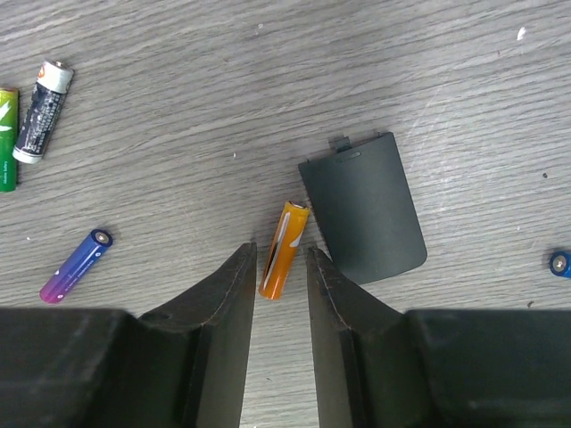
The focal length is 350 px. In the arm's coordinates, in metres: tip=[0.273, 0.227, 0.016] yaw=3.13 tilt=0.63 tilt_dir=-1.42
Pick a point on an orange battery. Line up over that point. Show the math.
Orange battery: pixel (284, 250)
Where the gripper would land: (280, 255)
Offset right in the picture ≈ 0.002 m
Offset up in the picture ≈ 0.004 m
Picture right, in the arm's axes = (cos(yaw), sin(yaw)) = (cos(3.13), sin(3.13)) = (-1.000, 0.012)
Picture up, in the arm's axes = (-sin(yaw), cos(yaw)) = (-0.012, -1.000)
Move = offset right × picture right + offset up × picture up = 0.002 × (-1.000, 0.012) + 0.004 × (-0.012, -1.000) = (-0.002, -0.004) m
Goal = tip + move = (0.273, 0.227) + (-0.002, -0.004) = (0.271, 0.223) m
Length of the move = √((-0.002)² + (-0.004)²) = 0.004 m
Lined up before moving (within 0.02 m)? 0.004 < 0.02, so yes
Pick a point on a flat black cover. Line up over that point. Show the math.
Flat black cover: pixel (366, 207)
Where the gripper would land: (280, 255)
Offset right in the picture ≈ 0.034 m
Offset up in the picture ≈ 0.022 m
Picture right, in the arm's axes = (cos(yaw), sin(yaw)) = (cos(3.13), sin(3.13)) = (-1.000, 0.012)
Picture up, in the arm's axes = (-sin(yaw), cos(yaw)) = (-0.012, -1.000)
Move = offset right × picture right + offset up × picture up = 0.034 × (-1.000, 0.012) + 0.022 × (-0.012, -1.000) = (-0.034, -0.022) m
Goal = tip + move = (0.273, 0.227) + (-0.034, -0.022) = (0.239, 0.205) m
Length of the move = √((-0.034)² + (-0.022)²) = 0.040 m
Lined up before moving (within 0.02 m)? 0.040 ≥ 0.02, so no
